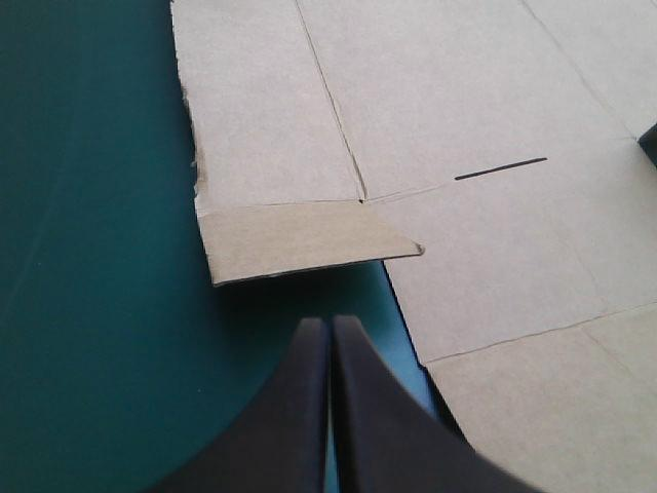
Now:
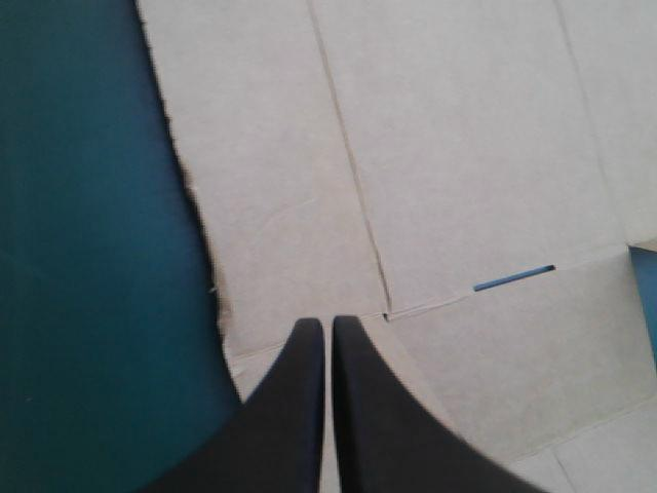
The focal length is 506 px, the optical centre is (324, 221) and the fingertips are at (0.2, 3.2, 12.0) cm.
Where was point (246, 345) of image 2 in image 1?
[216, 201]
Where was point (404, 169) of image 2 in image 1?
[378, 99]
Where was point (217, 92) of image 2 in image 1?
[217, 50]
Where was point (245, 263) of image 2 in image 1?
[223, 147]
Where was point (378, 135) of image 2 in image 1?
[354, 80]
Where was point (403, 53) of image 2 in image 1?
[377, 33]
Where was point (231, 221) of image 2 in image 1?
[215, 119]
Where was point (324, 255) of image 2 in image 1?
[299, 150]
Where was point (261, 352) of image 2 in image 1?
[229, 208]
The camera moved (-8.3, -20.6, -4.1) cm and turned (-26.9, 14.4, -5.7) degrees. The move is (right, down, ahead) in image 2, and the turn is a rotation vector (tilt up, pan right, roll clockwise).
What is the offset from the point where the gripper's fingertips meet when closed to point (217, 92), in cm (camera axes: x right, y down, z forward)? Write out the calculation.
Match in image 1: (217, 50)
Lens distortion: small
With the camera's turn undone = (217, 50) rotated by (26.9, -14.4, 5.7) degrees = (41, -368)
Shift in y = -368 - 92 = -460 px
Pixels from centre = -368 - 221 = -589 px
Depth = (focal length · move down - pixels from centre · move ahead) / shift = (506 · (-20.6) - (-589) · (-4.1)) / (-460) = (-10423.6 - 2414.9) / (-460) = -12838.5 / (-460) = 27.9 cm
Right of the camera = (x - centre x) · depth / focal length = (217 - 324) · 27.9 / 506 = -5.9 cm
Down from the camera = (y - centre y) · depth / focal length = (92 - 221) · 27.9 / 506 = -7.1 cm
From the fingertips = (right, down, depth) - fingertips = (-5.9, -7.1, 27.9) - (0.2, 3.2, 12.0) = (-6.1, -10.3, 15.9) cm
Between the fingers? no
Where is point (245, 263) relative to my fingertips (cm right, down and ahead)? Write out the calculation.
Match in image 1: (223, 147)
Lens distortion: small
With the camera's turn undone = (223, 147) rotated by (26.9, -14.4, 5.7) degrees = (62, -184)
Shift in y = -184 - 263 = -447 px
Pixels from centre = -184 - 221 = -405 px
Depth = (focal length · move down - pixels from centre · move ahead) / shift = (506 · (-20.6) - (-405) · (-4.1)) / (-447) = (-10423.6 - 1660.5) / (-447) = -12084.1 / (-447) = 27.0 cm
Right of the camera = (x - centre x) · depth / focal length = (245 - 324) · 27.0 / 506 = -4.2 cm
Down from the camera = (y - centre y) · depth / focal length = (263 - 221) · 27.0 / 506 = 2.2 cm
From the fingertips = (right, down, depth) - fingertips = (-4.2, 2.2, 27.0) - (0.2, 3.2, 12.0) = (-4.4, -1.0, 15.0) cm
Between the fingers? no
